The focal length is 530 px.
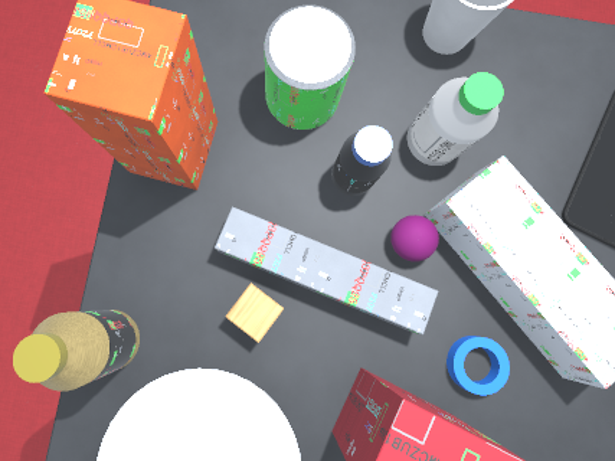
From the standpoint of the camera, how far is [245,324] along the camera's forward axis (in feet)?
1.524

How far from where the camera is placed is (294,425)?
0.492 meters

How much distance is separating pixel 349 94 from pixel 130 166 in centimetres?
22.6

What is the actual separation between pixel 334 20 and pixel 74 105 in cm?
21.9

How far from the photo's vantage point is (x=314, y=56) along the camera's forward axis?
423 millimetres

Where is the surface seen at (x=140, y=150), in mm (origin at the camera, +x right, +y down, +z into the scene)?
(-128, -61, 400)

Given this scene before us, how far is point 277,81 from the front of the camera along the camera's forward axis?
1.418ft

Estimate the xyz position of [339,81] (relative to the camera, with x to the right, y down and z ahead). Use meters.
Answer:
(0.025, -0.121, 0.429)

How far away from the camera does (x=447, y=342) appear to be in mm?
512

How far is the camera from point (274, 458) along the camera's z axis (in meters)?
0.477

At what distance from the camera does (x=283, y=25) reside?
1.394ft

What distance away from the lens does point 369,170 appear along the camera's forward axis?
0.440 m

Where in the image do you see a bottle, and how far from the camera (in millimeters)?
(362, 160), 425 millimeters
